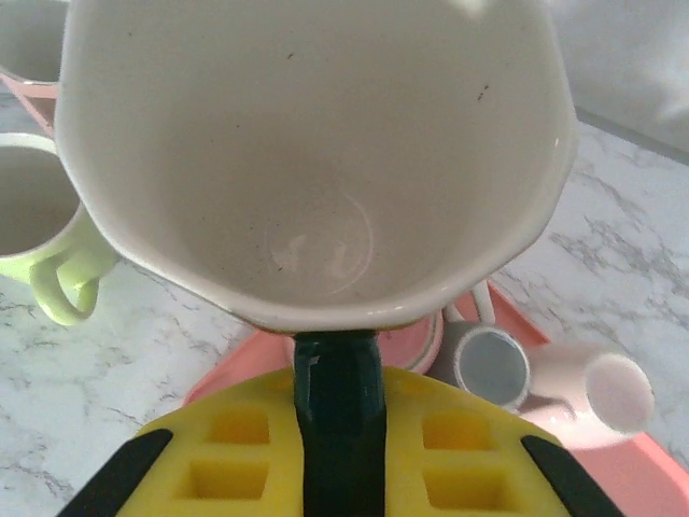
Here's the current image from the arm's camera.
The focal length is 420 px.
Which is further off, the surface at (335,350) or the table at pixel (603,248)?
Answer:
the table at pixel (603,248)
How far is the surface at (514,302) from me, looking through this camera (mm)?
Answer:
around 396 mm
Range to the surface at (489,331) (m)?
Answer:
around 0.267 m
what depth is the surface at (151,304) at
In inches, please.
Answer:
around 13.1 in
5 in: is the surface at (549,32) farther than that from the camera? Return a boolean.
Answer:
false
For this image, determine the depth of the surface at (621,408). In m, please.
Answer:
around 0.265 m
